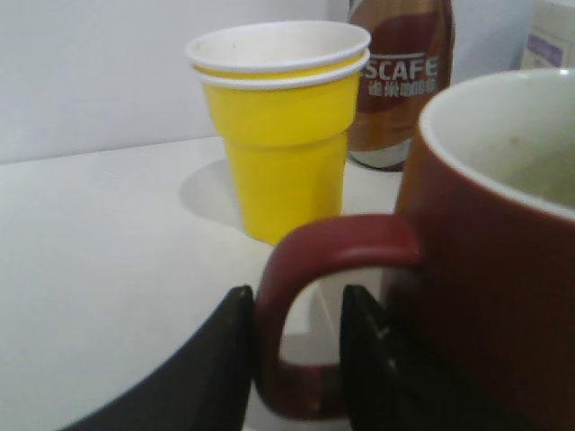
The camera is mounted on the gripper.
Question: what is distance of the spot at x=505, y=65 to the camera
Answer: ~336 millimeters

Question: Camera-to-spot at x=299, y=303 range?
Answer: ~165 millimeters

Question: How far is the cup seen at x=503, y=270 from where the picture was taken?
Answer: ~68 millimeters

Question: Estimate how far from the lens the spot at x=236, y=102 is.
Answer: ~155 millimeters

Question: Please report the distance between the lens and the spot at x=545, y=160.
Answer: ~114 millimeters

